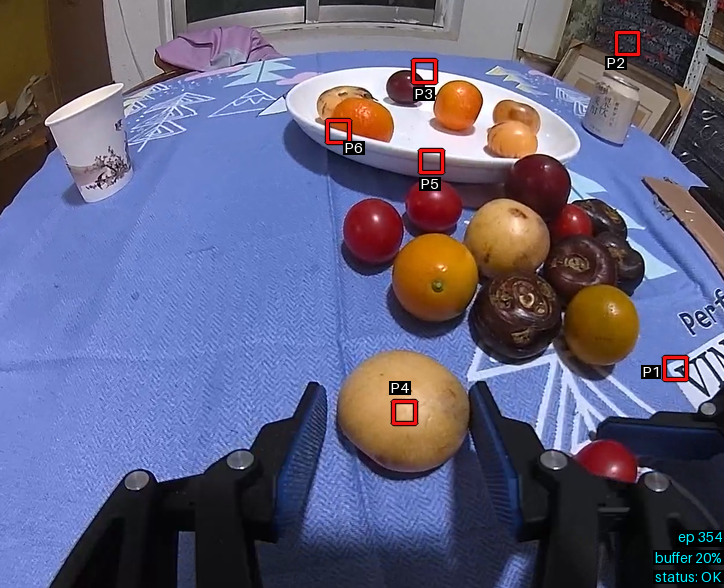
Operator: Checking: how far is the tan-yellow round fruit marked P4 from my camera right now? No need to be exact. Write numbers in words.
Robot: Ten centimetres
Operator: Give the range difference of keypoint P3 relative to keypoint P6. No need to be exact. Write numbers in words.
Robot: Fifteen centimetres
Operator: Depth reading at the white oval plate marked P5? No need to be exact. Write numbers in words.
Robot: Twenty centimetres
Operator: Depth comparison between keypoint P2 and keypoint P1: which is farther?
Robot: Keypoint P2
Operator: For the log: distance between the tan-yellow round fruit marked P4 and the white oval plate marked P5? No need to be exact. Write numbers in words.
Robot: Fifteen centimetres
